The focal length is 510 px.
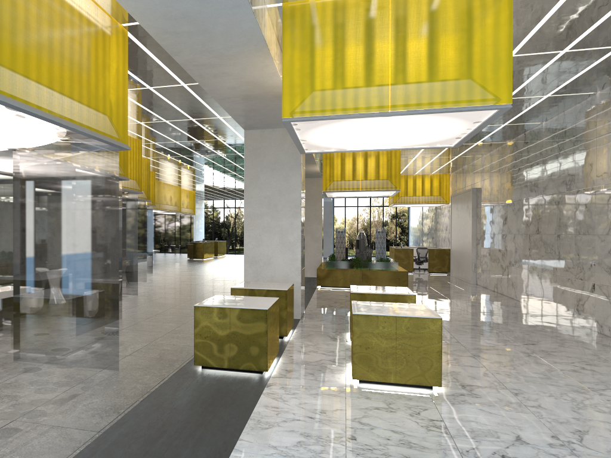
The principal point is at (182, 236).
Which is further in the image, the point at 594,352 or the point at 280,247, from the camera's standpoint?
the point at 280,247

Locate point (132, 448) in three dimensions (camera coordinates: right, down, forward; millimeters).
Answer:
(-564, 2374, 5699)

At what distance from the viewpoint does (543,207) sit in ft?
52.4

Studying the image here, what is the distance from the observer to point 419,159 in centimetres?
2411

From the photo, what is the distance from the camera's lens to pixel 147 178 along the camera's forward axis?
79.0ft

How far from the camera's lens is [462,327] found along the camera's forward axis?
13137 mm

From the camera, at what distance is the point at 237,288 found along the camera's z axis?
38.3 feet

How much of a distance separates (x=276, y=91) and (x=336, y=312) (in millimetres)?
7632

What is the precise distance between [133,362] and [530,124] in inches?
594

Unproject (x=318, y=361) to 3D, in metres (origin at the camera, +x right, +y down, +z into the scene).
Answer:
(2.58, 2.35, 9.61)

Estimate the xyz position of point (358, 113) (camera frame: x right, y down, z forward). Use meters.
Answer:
(2.61, -1.81, 7.47)

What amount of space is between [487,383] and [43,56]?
831 cm

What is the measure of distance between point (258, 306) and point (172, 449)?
3.54 m

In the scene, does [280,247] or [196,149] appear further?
[196,149]

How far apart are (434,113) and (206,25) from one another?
347 cm

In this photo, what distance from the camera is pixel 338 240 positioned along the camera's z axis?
78.7ft

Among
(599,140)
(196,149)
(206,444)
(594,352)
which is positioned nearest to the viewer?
(206,444)

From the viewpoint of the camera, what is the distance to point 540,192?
53.2 ft

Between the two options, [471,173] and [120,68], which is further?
[471,173]

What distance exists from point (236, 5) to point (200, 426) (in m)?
5.39

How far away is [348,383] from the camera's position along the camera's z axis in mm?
8178

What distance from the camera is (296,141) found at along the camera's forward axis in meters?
9.52

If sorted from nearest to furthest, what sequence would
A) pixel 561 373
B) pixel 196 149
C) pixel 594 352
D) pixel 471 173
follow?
pixel 561 373 < pixel 594 352 < pixel 196 149 < pixel 471 173
